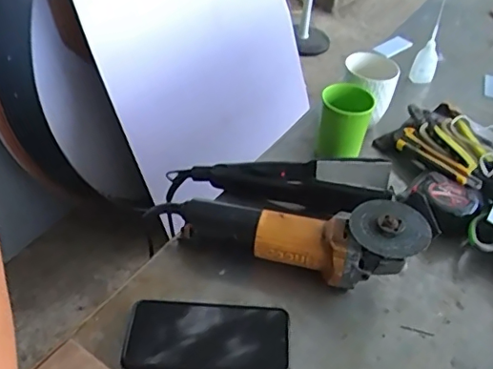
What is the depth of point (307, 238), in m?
0.60
